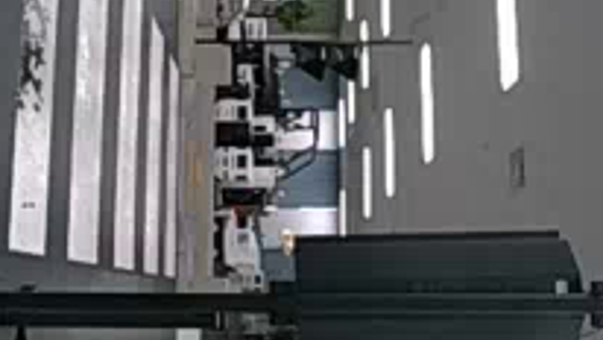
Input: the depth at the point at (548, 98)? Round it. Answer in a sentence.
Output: The point at (548, 98) appears at a camera distance of 3.8 m.
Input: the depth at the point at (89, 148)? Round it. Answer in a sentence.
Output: The point at (89, 148) appears at a camera distance of 3.6 m.
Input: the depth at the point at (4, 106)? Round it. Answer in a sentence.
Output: The point at (4, 106) appears at a camera distance of 2.5 m.
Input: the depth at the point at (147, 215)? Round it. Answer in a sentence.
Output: The point at (147, 215) appears at a camera distance of 5.0 m.
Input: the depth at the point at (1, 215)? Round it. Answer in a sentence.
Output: The point at (1, 215) appears at a camera distance of 2.4 m.
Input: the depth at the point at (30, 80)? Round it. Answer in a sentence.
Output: The point at (30, 80) appears at a camera distance of 2.7 m.
